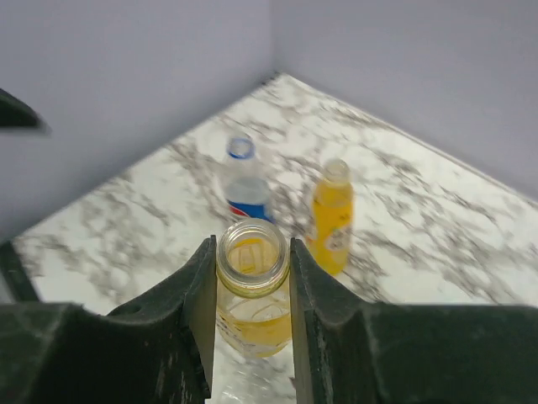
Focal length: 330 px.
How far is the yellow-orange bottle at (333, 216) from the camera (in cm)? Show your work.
True span: about 4.9 cm
Edge pixels: (311, 214), (351, 218)
Span in the image = sqrt((351 - 311)^2 + (218 - 214)^2) = 40 px
Distance from the camera = focal length * true span / span in the image = 330 * 4.9 / 40 = 40.4 cm
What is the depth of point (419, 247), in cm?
53.3
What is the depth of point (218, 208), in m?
0.608
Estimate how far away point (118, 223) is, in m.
0.603
